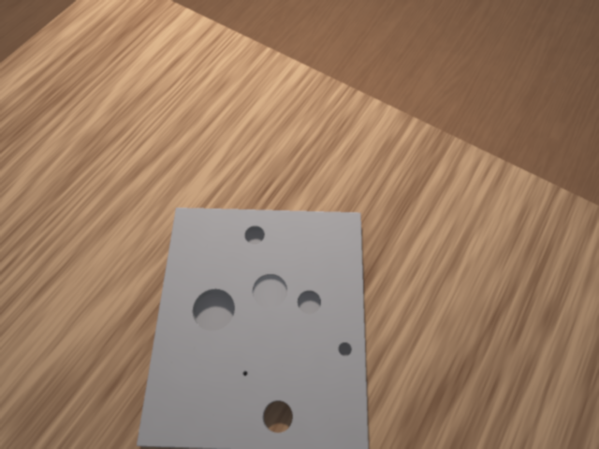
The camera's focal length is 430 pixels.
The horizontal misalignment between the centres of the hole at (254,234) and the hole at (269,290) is 60 mm.
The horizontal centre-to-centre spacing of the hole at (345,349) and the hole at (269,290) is 87 mm.
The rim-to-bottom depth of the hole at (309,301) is 7 mm.
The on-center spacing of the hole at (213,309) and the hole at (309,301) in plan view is 89 mm.
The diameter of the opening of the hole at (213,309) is 39 mm.
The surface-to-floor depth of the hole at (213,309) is 12 mm.
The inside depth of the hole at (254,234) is 9 mm.
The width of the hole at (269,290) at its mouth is 33 mm.
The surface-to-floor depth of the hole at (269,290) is 4 mm.
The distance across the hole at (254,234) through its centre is 20 mm.
